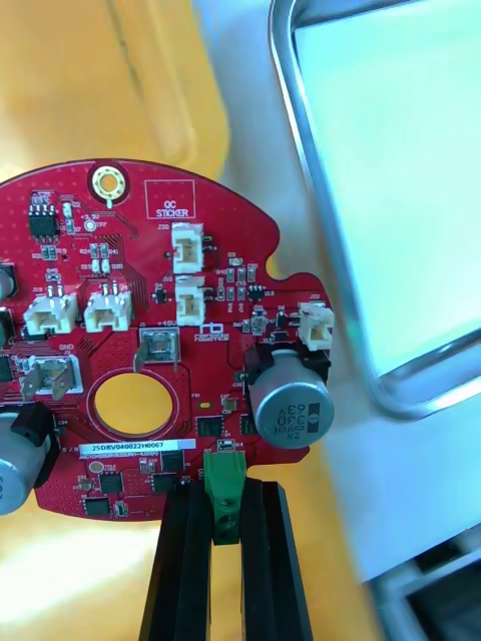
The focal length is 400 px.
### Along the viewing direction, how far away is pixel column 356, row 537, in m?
0.287 meters

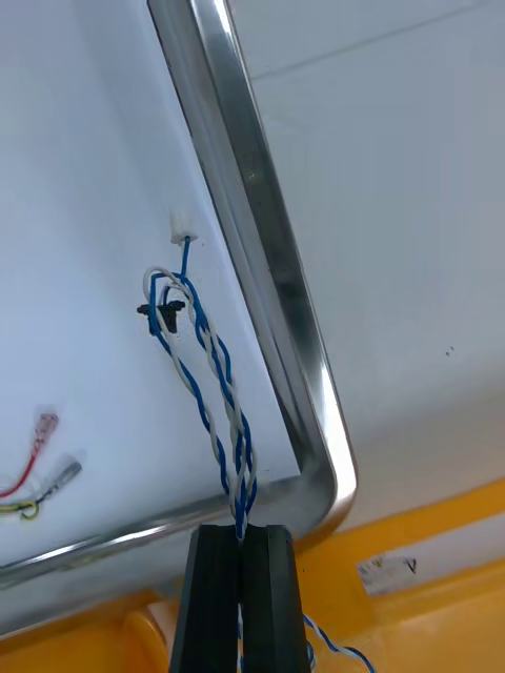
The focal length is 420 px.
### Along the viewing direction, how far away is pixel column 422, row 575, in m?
0.189 meters

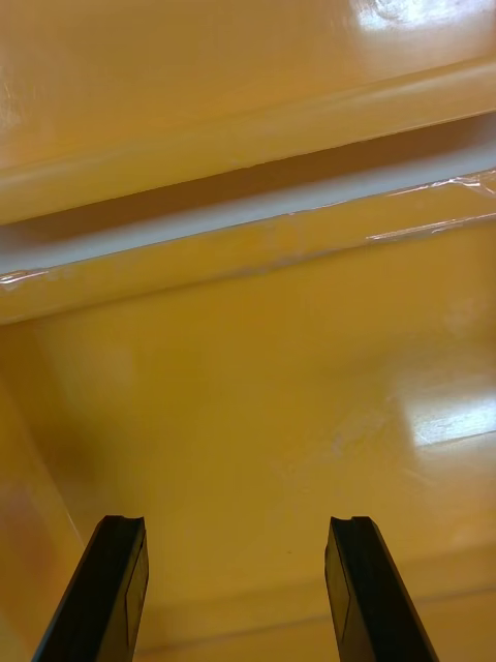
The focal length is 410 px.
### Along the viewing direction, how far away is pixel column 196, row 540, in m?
0.259 meters

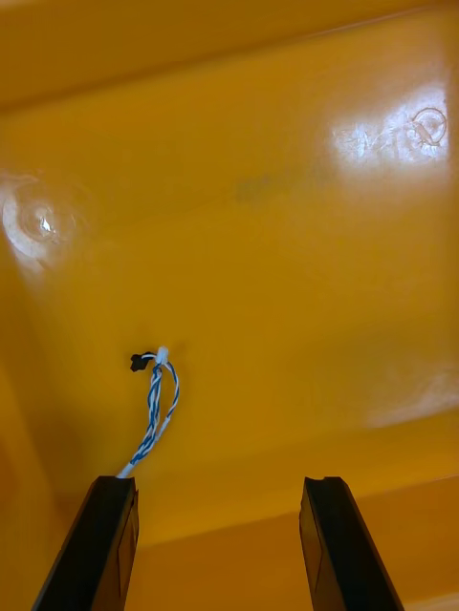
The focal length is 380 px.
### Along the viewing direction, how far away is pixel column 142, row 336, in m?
0.213 meters

